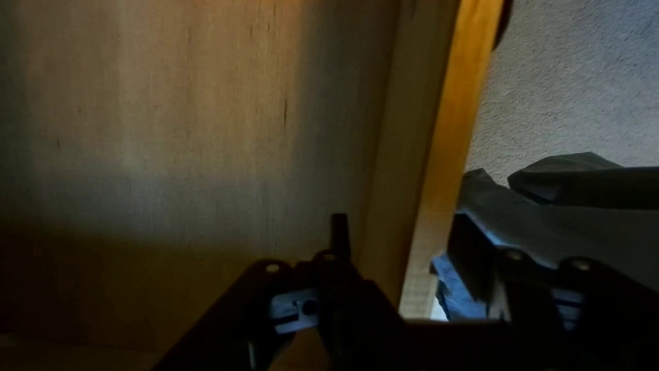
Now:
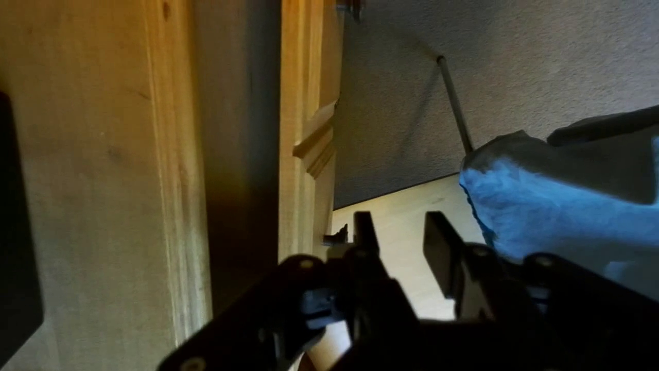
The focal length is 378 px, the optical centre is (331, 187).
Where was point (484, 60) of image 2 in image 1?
hidden
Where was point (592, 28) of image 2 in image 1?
[543, 52]
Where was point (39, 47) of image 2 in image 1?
out of view
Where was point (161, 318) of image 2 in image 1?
out of view
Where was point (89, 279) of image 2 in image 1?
out of view
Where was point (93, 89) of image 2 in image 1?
out of view
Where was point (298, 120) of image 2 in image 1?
moved
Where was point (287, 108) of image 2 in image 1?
moved
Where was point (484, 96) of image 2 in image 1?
hidden
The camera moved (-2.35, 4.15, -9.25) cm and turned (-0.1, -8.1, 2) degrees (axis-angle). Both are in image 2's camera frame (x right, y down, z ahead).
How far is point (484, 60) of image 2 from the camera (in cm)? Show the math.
Match in image 1: hidden, so can't triangulate
Depth ≈ 85.6 cm
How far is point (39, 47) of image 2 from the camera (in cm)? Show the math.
Match in image 1: out of view, so can't triangulate
Depth ≈ 19.1 cm
